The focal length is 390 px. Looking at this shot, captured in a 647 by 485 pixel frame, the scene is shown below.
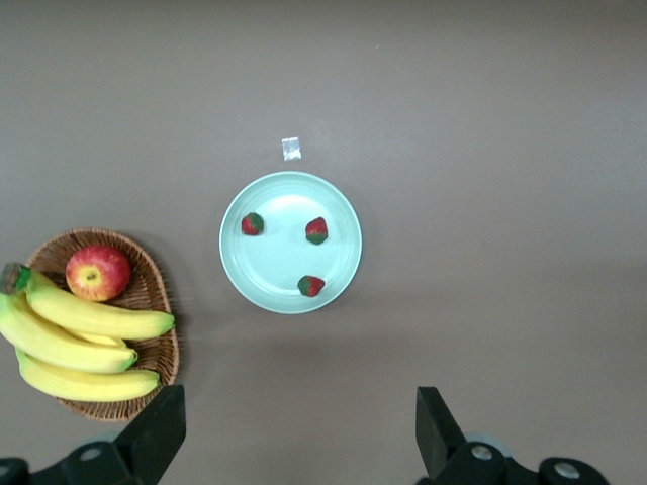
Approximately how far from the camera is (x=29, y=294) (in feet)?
1.55

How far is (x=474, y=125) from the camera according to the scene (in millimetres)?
553

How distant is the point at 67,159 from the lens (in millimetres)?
557

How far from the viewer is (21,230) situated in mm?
567

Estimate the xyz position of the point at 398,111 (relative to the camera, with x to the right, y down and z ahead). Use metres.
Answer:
(0.102, -0.191, 0.551)

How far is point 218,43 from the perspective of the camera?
542mm

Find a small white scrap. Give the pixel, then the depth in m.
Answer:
(292, 149), 0.556 m

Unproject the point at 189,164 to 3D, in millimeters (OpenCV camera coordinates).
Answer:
(-196, -118, 558)

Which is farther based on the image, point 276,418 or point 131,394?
point 276,418

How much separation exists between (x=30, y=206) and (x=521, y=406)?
0.79 meters

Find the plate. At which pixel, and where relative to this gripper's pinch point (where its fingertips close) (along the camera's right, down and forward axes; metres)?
(278, 264), offset (-0.059, -0.037, 0.400)

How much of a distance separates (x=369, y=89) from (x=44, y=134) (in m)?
0.47

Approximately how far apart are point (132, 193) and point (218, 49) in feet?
0.78

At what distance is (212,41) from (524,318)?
0.60 metres

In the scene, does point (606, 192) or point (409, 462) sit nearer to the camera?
point (606, 192)

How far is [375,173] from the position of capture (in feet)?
1.84

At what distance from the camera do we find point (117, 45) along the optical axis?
542 mm

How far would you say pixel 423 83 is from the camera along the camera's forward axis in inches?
21.55

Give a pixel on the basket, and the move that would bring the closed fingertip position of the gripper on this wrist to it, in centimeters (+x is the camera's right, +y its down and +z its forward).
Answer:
(154, 354), offset (-24.2, 9.5, 40.7)
